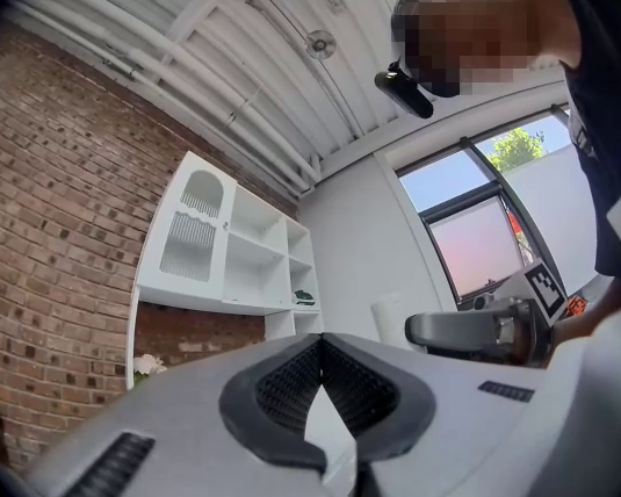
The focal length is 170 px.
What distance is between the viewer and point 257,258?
1091 millimetres

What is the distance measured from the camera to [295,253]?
144.5 cm

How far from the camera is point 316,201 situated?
2.062m

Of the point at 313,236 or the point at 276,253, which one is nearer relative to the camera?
the point at 276,253

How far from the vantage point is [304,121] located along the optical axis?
5.308 feet

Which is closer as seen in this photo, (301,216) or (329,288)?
(329,288)

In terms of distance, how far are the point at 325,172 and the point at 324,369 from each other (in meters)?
2.122

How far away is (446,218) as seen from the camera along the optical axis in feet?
4.588

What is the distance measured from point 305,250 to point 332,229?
498mm

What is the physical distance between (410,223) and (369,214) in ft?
1.303

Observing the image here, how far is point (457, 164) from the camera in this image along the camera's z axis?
148.7 cm

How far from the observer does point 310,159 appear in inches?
78.66

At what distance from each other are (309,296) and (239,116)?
1553 millimetres

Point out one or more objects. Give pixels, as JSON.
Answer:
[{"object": "cylinder", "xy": [388, 322]}]

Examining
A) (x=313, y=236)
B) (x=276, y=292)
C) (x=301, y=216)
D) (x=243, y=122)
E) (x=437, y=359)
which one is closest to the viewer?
(x=437, y=359)

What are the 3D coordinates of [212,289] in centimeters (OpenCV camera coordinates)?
(-37.4, 15.9, 62.1)

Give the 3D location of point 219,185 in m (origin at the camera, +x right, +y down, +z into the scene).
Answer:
(-0.481, -0.331, 0.843)

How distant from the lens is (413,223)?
4.267ft
